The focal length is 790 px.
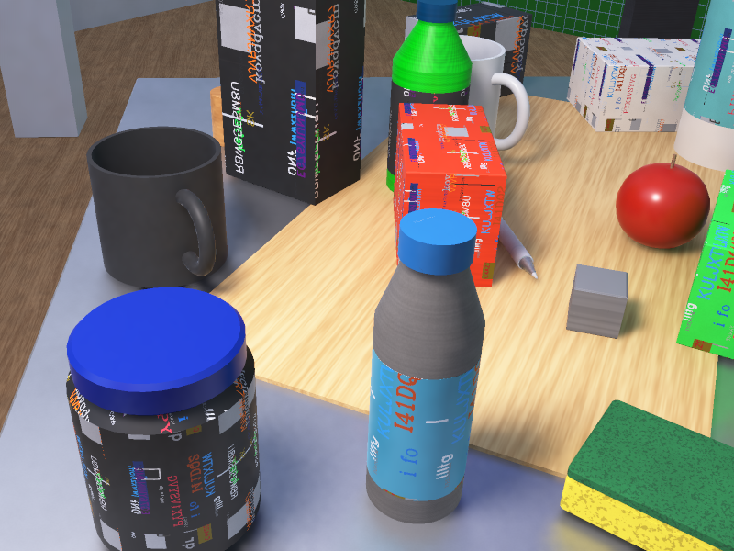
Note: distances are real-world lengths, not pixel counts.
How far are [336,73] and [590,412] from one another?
311mm

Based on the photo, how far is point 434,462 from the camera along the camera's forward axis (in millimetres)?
343

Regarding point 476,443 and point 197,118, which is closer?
point 476,443

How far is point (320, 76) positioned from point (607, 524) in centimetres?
36.5

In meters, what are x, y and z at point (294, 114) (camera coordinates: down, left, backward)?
(-0.121, 0.054, -0.595)

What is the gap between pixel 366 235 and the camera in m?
0.59

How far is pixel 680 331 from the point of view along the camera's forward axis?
47.9 cm

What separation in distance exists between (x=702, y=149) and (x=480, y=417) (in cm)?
42.4

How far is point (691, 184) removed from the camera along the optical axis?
21.76 inches

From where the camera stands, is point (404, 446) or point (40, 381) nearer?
point (404, 446)

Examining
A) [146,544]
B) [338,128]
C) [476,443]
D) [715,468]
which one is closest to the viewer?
[146,544]

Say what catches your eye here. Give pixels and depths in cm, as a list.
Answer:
- box (631,82): 75.7 cm
- block (597,301): 47.6 cm
- jar (166,421): 29.3 cm
- bottle (425,370): 31.6 cm

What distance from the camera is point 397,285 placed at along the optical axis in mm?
314

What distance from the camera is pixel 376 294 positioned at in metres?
0.52

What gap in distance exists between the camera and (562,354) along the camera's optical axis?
0.47 metres

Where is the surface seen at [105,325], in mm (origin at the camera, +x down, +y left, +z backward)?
(20, 104, -314)

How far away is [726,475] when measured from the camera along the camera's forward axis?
1.163ft

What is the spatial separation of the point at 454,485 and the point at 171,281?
0.808ft
